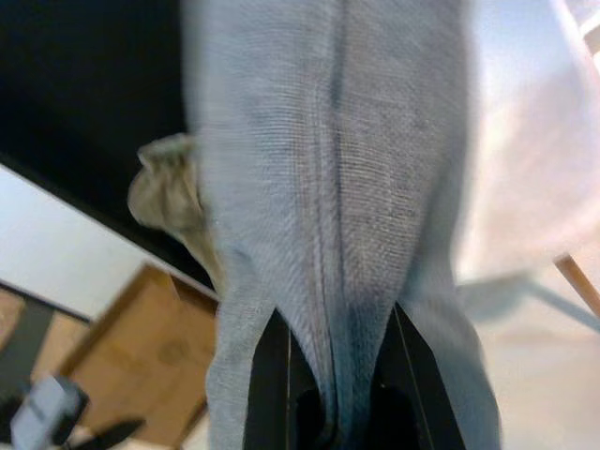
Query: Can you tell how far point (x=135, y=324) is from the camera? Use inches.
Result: About 34.7 inches.
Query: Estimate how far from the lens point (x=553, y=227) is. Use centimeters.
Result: Around 43.8 centimeters.
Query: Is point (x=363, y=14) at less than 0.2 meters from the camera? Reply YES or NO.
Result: YES
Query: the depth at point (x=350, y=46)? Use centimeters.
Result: 8.5 centimeters, roughly.
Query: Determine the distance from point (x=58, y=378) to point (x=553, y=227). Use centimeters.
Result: The distance is about 52.9 centimeters.
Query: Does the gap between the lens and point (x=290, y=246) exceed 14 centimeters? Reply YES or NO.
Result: NO
